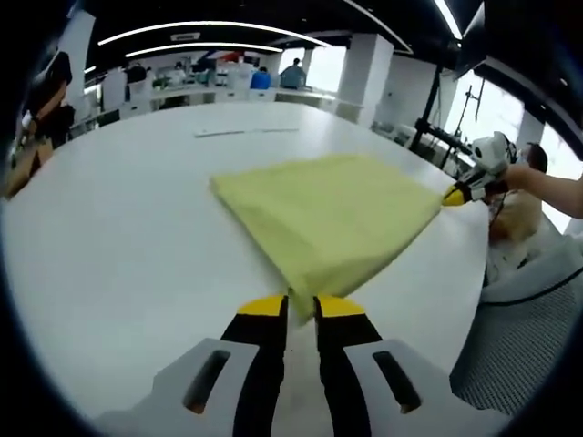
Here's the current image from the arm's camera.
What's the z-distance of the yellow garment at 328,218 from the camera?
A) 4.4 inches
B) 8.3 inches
B
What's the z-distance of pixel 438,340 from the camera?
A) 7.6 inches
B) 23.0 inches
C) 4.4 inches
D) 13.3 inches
C
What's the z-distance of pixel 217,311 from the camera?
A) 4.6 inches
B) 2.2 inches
A
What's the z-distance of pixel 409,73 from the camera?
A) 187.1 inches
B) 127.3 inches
B
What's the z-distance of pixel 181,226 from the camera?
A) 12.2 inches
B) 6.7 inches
B
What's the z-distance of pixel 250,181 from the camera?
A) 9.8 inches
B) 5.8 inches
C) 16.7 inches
A
